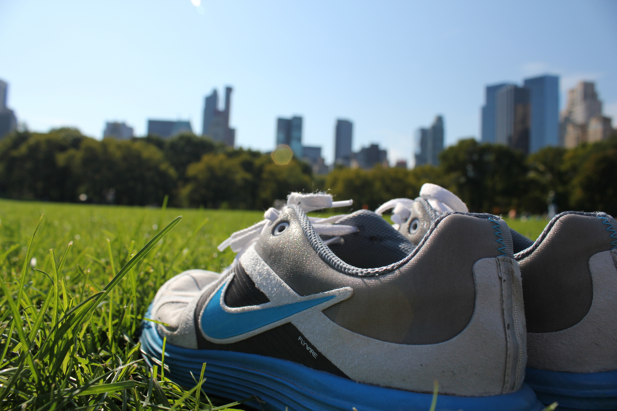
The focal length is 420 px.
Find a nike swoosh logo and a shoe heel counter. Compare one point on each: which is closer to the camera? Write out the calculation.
Nike swoosh logo: at (248, 318), depth: about 28.5 cm
Shoe heel counter: at (513, 323), depth: about 22.5 cm
Comparison: 22.5 < 28.5
Closer to the camera: shoe heel counter
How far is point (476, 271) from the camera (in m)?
0.228
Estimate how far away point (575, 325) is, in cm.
25.9
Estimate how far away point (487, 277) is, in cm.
22.7
